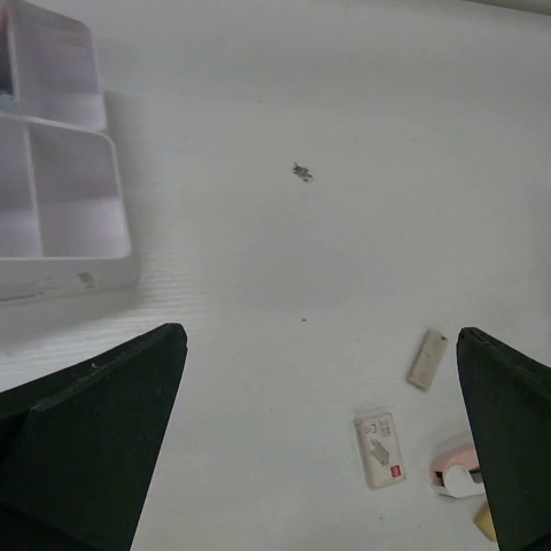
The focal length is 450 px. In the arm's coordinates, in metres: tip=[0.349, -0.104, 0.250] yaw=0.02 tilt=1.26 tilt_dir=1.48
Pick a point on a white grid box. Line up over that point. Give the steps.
White grid box: at (52, 247)
Spot straight below the gripper: (235, 399)
Error right in the image ≈ -0.148 m
Error up in the image ≈ 0.107 m
Image right, in the arm's axes = (cos(yaw), sin(yaw)) = (cos(0.02), sin(0.02)) = (1.000, 0.020)
Image up, in the arm's axes = (-sin(yaw), cos(yaw)) = (-0.020, 1.000)
Move = error right × image right + error up × image up = -0.148 × (1.000, 0.020) + 0.107 × (-0.020, 1.000) = (-0.150, 0.104) m
Target = tip + move = (0.349, -0.104) + (-0.150, 0.104) = (0.199, 0.000) m
Distance to move = √((-0.150)² + 0.104²) = 0.183 m
Lined up before moving (within 0.02 m)? 0.183 ≥ 0.02, so no
